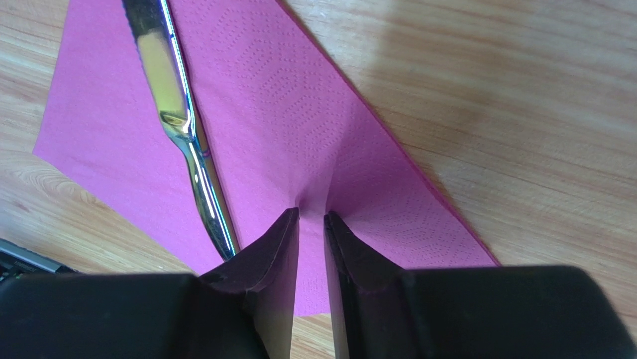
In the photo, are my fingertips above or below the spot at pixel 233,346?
Above

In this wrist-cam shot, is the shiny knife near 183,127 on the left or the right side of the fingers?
Left

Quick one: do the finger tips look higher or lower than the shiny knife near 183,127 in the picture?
Lower

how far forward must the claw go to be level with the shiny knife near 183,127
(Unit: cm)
About 2.2 cm

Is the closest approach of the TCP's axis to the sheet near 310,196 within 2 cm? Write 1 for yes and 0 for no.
1

